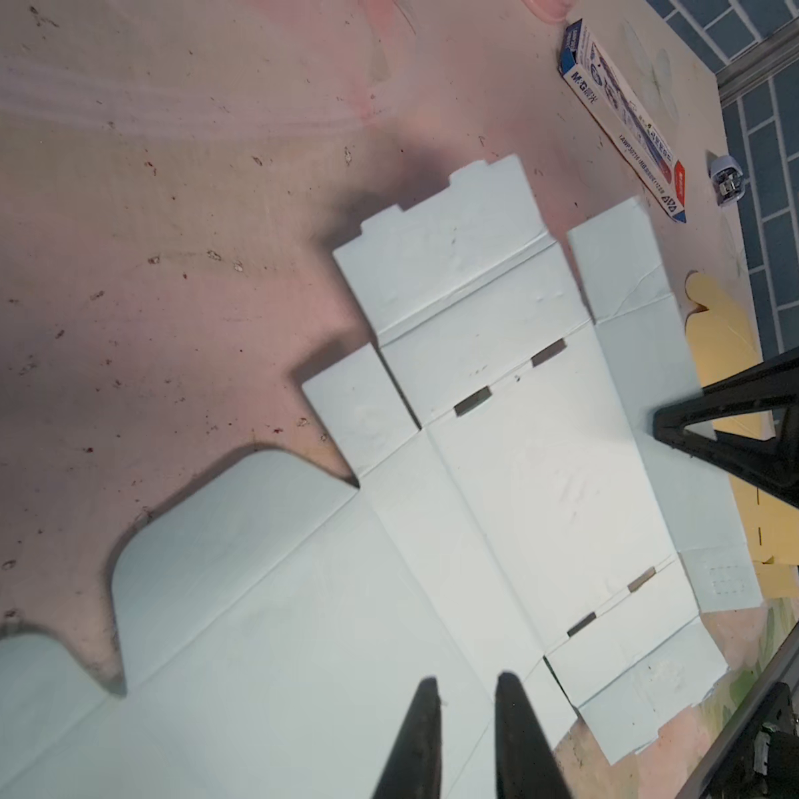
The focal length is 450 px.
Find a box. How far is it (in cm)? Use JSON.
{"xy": [586, 68], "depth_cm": 36.4}
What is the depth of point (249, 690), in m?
0.17
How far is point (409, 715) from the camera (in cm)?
8.0
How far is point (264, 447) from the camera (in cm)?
18.4
